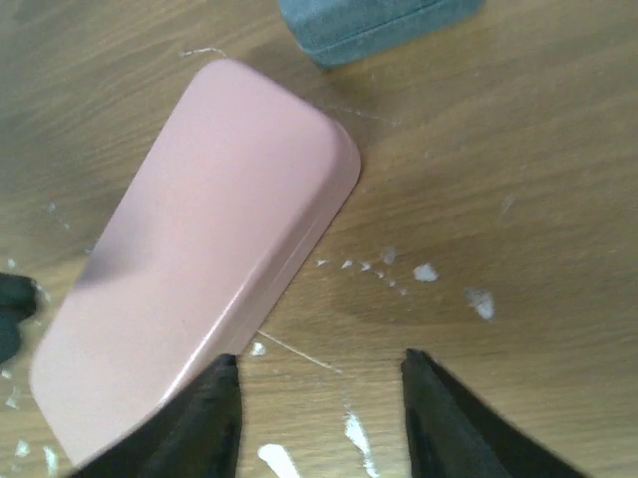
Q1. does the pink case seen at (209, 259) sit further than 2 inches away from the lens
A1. yes

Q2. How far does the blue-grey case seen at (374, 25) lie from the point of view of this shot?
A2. 5.1 inches

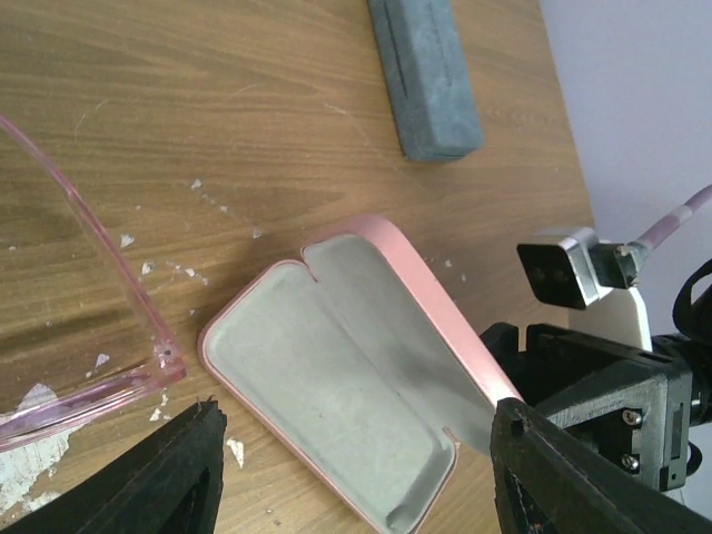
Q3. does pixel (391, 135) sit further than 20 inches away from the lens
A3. no

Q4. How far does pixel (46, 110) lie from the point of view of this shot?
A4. 7.1 inches

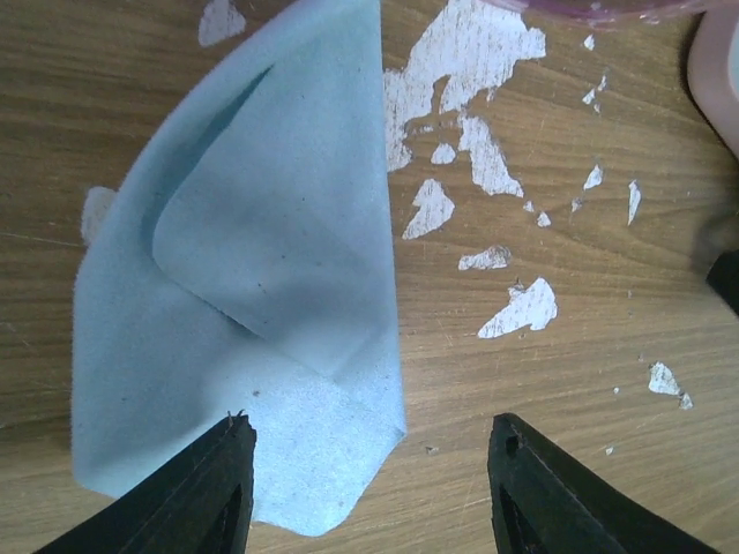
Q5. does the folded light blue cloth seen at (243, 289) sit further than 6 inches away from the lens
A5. no

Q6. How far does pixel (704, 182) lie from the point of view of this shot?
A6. 7.1 inches

